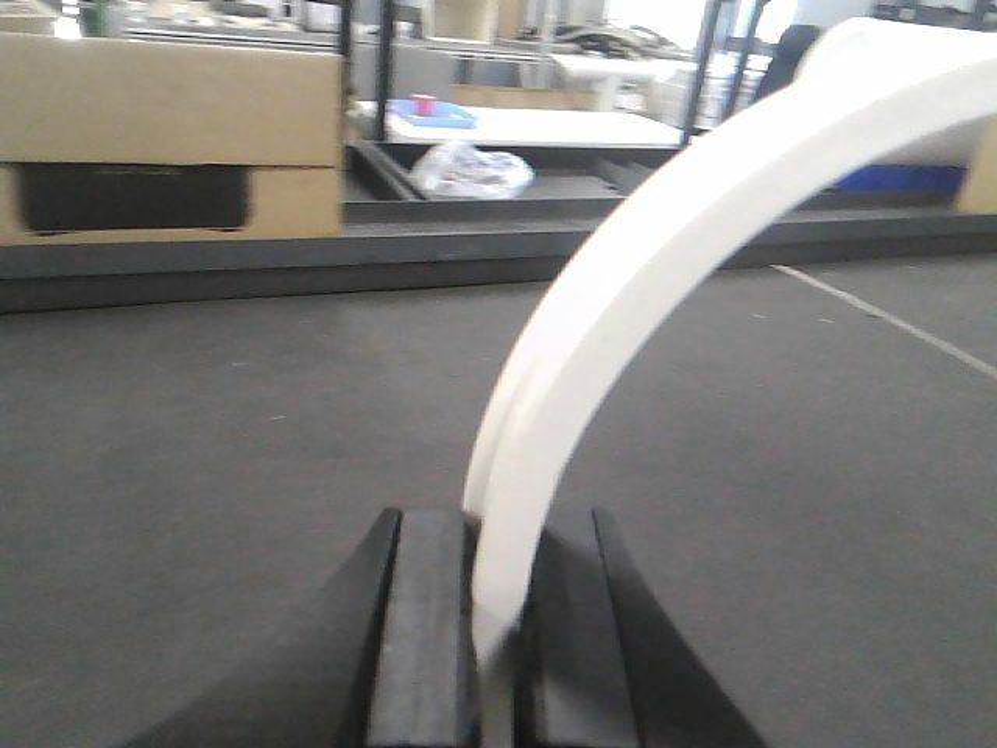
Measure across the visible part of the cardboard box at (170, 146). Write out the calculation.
Actual size ≈ 22.1 cm
Opposite edges: (170, 44), (170, 239)
Apparent size = 239 − 44 = 195 px
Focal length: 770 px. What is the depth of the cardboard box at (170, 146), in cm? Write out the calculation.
Depth = focal length × actual size ÷ apparent size = 770 × 22.1 ÷ 195 = 87.3 cm
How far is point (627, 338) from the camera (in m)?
0.09
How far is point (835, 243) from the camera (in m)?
1.29
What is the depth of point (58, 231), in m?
0.90
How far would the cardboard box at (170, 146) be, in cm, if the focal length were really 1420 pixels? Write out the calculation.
Depth = focal length × actual size ÷ apparent size = 1420 × 22.1 ÷ 195 = 160.9 cm
